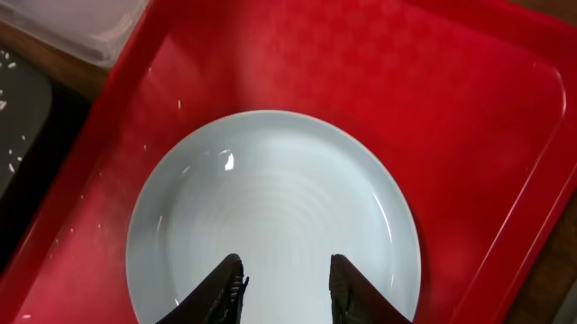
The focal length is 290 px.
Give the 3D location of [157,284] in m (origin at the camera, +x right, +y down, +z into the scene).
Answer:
(-0.092, 0.089, 0.208)

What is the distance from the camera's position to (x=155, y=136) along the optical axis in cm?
22.1

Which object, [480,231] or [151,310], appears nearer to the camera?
[480,231]

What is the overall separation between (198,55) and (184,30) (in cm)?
2.5

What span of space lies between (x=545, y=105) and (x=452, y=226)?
0.312ft

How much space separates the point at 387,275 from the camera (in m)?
0.185

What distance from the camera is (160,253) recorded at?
21.0 centimetres

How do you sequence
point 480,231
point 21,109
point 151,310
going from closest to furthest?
1. point 480,231
2. point 151,310
3. point 21,109

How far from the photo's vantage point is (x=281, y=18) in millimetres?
214

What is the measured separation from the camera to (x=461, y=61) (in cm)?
19.1

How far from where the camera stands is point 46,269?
225 mm

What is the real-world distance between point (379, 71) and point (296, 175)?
9.1cm

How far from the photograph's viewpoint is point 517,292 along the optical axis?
0.532ft

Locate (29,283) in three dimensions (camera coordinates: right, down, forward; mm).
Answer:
(-198, 95, 224)

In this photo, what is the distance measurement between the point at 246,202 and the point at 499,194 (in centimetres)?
16.2

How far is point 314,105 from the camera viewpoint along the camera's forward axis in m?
0.204

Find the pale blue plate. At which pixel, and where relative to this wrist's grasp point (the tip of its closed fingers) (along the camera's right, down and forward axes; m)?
(270, 216), offset (-0.011, 0.003, 0.106)

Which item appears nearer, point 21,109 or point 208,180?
point 208,180
